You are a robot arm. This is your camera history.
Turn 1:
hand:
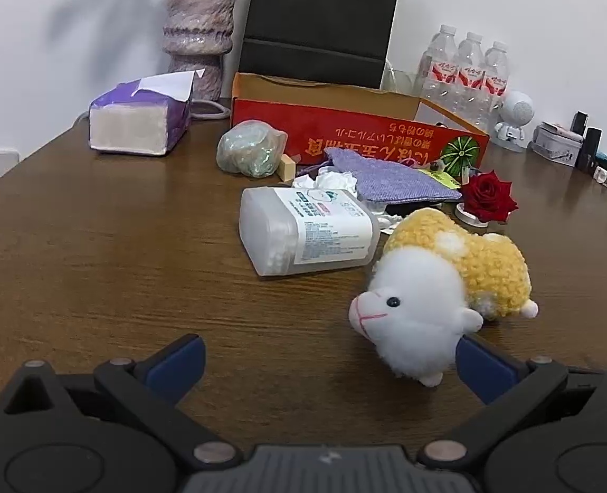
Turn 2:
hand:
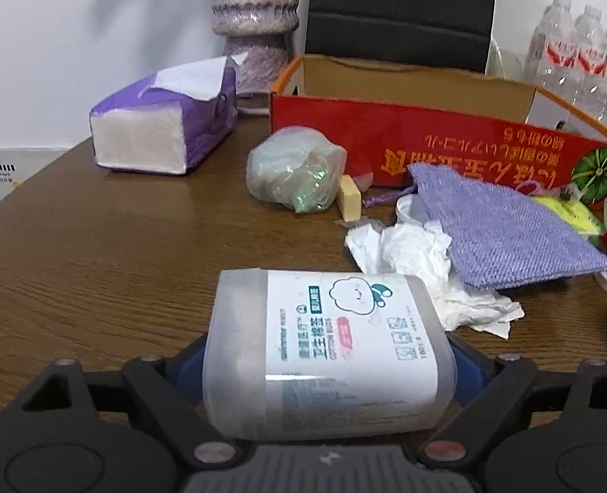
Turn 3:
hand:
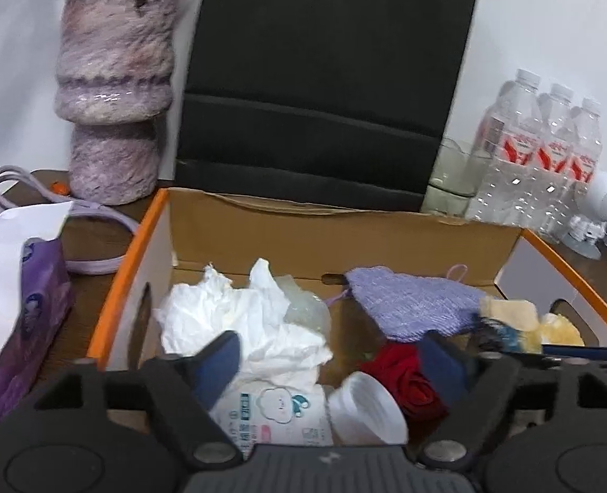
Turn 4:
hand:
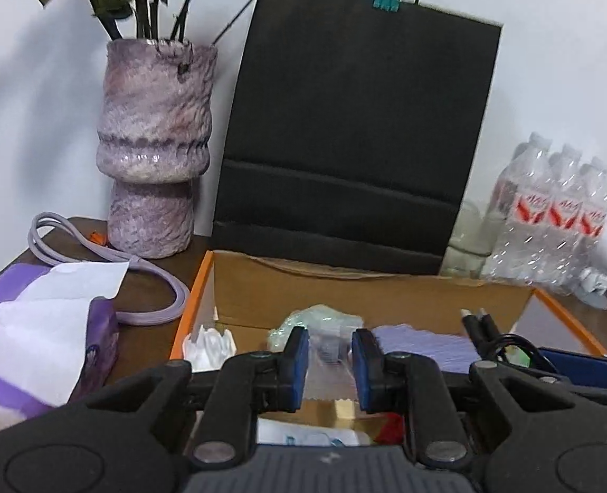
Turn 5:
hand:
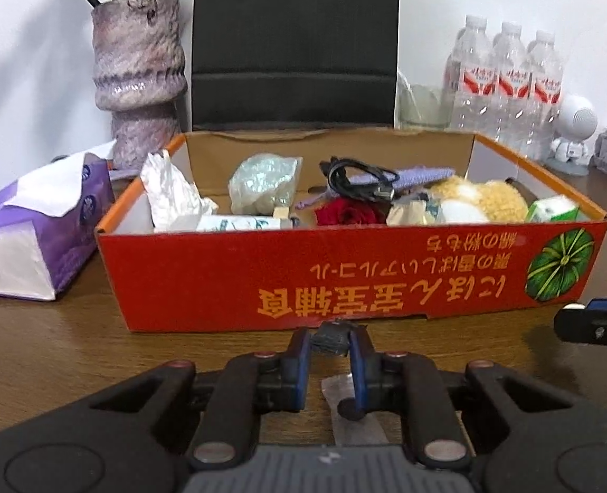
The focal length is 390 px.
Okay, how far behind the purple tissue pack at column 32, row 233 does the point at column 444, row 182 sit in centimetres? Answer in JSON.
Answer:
{"value_cm": 6.9}
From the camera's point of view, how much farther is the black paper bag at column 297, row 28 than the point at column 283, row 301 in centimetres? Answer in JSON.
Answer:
{"value_cm": 20.3}
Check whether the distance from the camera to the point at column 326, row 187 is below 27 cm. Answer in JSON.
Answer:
{"value": false}
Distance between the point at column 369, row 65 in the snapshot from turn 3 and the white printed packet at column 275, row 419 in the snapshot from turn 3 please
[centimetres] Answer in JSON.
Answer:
{"value_cm": 30.6}
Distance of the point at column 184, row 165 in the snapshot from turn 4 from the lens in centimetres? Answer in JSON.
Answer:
{"value_cm": 39.4}
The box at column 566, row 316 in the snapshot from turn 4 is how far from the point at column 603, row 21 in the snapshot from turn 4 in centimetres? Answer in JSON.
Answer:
{"value_cm": 47.3}
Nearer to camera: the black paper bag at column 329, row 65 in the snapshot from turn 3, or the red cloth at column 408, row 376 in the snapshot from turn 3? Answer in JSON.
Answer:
{"value": "red cloth"}
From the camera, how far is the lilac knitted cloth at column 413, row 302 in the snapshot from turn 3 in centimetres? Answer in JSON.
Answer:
{"value_cm": 23.5}
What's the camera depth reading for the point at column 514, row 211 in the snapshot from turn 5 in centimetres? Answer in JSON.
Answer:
{"value_cm": 28.8}
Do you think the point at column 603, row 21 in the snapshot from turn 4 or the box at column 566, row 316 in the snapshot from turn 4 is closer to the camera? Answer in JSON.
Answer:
{"value": "box at column 566, row 316 in the snapshot from turn 4"}
